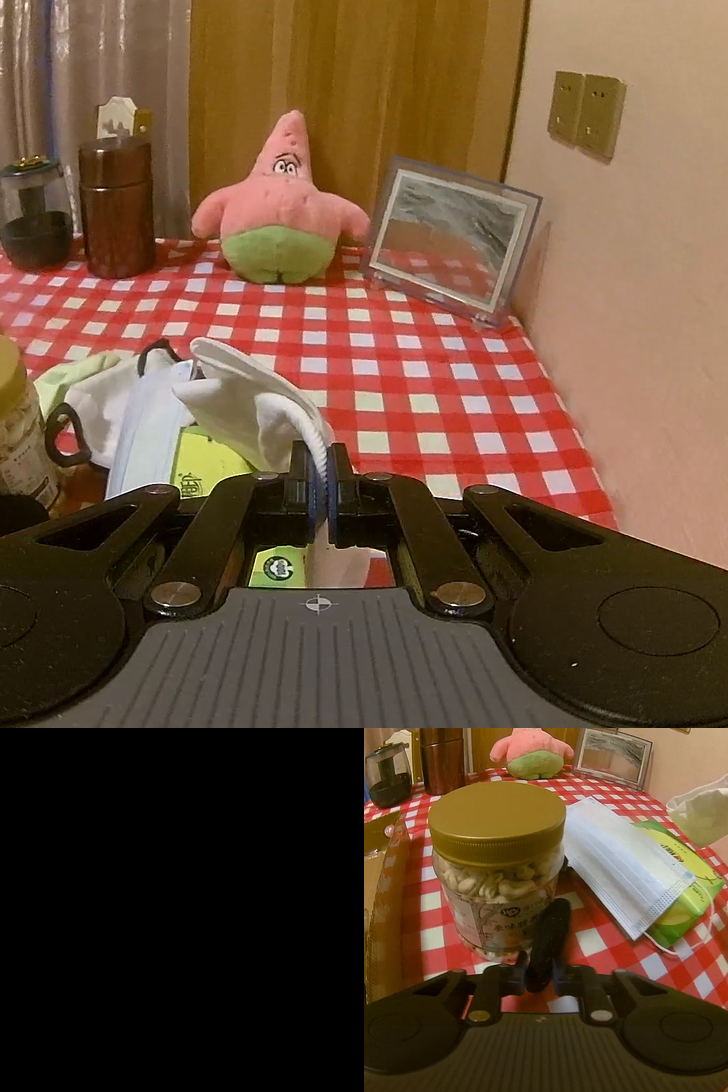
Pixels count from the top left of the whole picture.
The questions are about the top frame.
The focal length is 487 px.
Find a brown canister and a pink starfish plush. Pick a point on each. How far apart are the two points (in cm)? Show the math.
Brown canister: pixel (118, 207), depth: about 62.8 cm
Pink starfish plush: pixel (284, 214), depth: about 61.8 cm
Gap across the image: about 23.8 cm
Depth gap = 62.8 - 61.8 = 1.0 cm
Distance = sqrt(gap across the image^2 + depth gap^2) = sqrt(23.8^2 + 1.0^2) = 23.8 cm
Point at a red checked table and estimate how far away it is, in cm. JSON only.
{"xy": [417, 383], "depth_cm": 50.3}
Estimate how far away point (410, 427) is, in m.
0.445
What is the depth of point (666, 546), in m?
0.275
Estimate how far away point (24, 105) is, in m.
1.384
